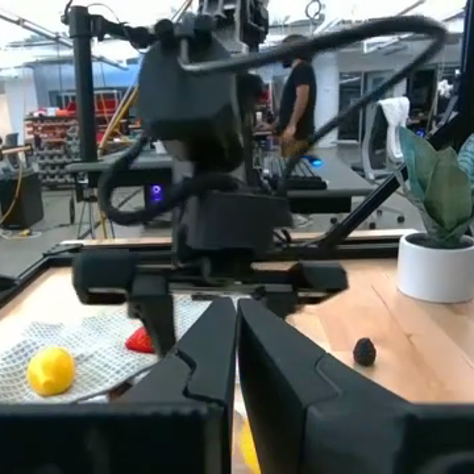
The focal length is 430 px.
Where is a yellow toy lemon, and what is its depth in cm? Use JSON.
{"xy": [53, 362], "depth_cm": 40.5}
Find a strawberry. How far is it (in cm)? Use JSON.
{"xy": [137, 342], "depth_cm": 47.6}
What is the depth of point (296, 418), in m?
0.060
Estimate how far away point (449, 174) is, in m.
0.549
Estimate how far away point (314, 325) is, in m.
0.538
